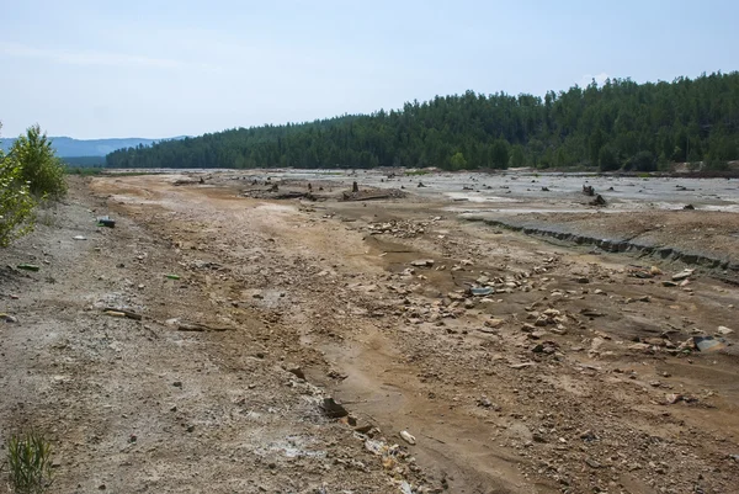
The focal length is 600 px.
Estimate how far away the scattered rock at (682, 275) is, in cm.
911.7
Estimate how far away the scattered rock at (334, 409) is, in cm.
469.5
